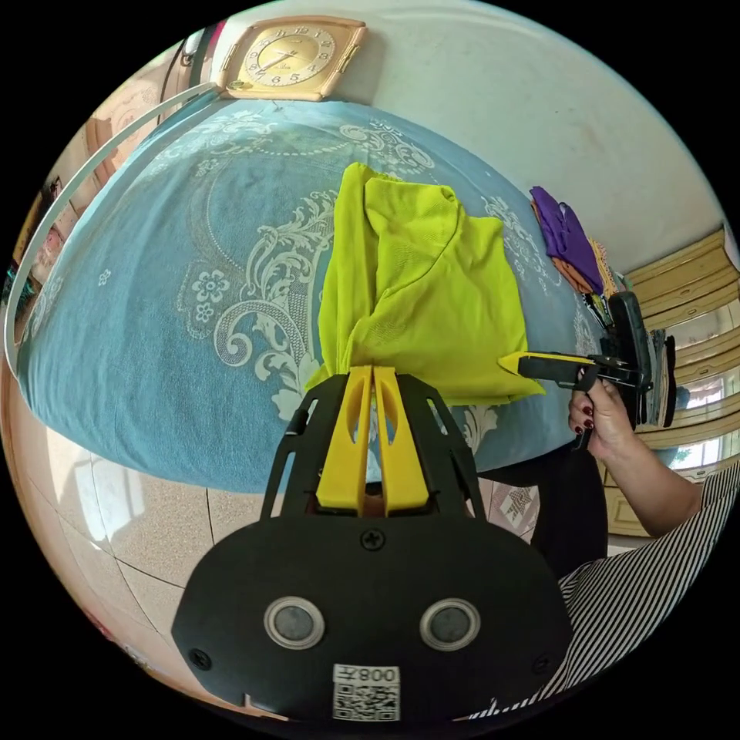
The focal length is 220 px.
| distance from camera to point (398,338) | 21.0 cm. |
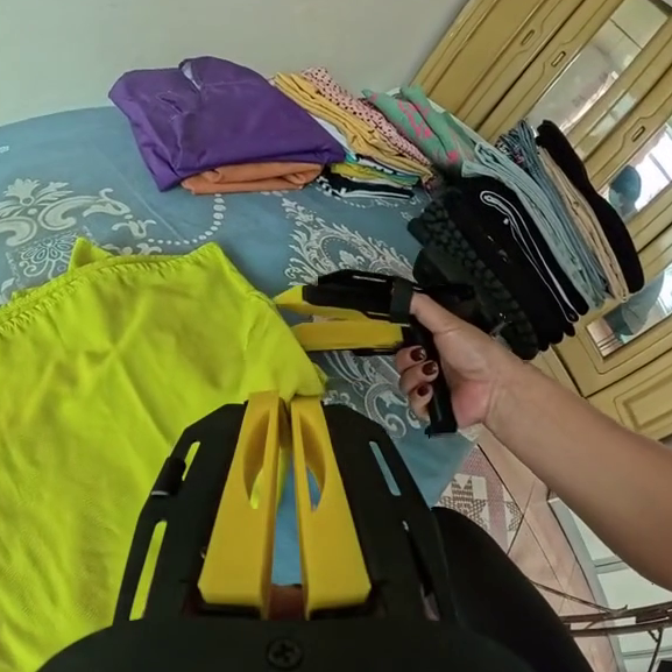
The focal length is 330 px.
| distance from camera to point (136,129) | 49.4 cm. |
